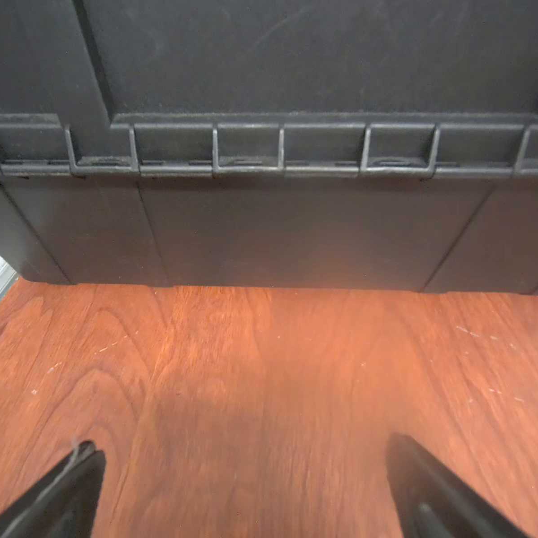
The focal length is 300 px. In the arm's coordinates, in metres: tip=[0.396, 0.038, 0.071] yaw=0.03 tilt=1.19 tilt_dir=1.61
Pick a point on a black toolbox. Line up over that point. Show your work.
Black toolbox: pixel (412, 144)
Going straight down, the gripper lands at: (254, 481)
Gap right in the image ≈ 0.065 m
Gap up in the image ≈ 0.085 m
Image right, in the arm's axes = (cos(yaw), sin(yaw)) = (cos(0.03), sin(0.03)) = (1.000, 0.030)
Image up, in the arm's axes = (-sin(yaw), cos(yaw)) = (-0.030, 1.000)
Move = gap right * image right + gap up * image up = 0.065 * (1.000, 0.030) + 0.085 * (-0.030, 1.000) = (0.062, 0.087) m
Goal = tip + move = (0.396, 0.038) + (0.062, 0.087) = (0.458, 0.125) m
Length of the move = sqrt(0.062^2 + 0.087^2) = 0.107 m
Lined up already (within 0.02 m)? 0.107 >= 0.02, so no
